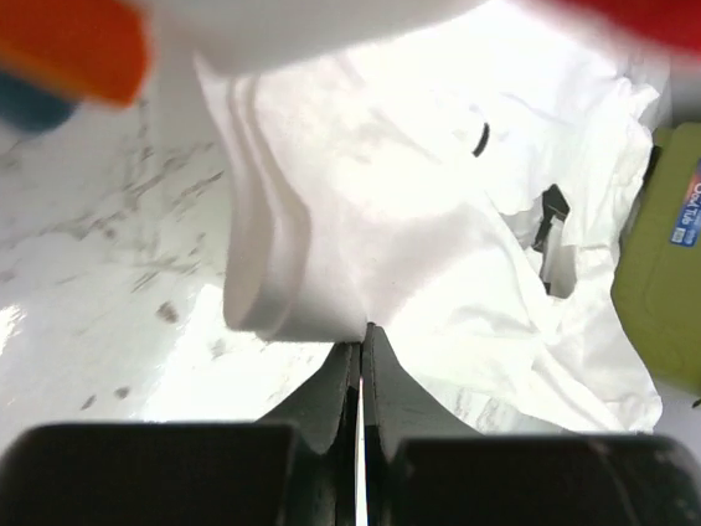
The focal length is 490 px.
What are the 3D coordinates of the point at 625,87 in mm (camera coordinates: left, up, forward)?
(-291, 185, 505)

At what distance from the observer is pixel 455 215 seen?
29.3 cm

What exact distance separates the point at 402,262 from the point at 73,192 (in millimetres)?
153

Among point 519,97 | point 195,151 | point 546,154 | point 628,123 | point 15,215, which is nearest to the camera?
point 15,215

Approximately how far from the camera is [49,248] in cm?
15.0

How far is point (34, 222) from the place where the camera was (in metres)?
0.146

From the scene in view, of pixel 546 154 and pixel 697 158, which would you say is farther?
pixel 697 158

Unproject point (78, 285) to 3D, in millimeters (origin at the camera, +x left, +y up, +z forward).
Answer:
(88, -7, 159)

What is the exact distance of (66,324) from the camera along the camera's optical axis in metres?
0.160

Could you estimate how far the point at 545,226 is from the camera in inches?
17.65

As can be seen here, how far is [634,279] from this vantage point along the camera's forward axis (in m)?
0.610

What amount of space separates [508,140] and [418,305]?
0.167 metres

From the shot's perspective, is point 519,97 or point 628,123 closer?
point 519,97

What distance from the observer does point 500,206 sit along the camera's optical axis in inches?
14.71

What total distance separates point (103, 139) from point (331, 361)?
0.103 m

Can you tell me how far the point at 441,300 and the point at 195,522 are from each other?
0.838 ft

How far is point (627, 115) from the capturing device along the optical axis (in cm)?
52.9

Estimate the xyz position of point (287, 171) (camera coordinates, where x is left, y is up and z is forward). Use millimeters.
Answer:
(25, 36, 195)

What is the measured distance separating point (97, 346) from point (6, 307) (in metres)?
0.032

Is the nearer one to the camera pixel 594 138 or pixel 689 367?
pixel 594 138

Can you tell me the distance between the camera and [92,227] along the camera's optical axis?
0.518 ft

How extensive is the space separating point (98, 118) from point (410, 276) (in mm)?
160

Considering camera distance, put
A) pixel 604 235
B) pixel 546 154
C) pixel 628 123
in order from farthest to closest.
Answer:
pixel 604 235 → pixel 628 123 → pixel 546 154
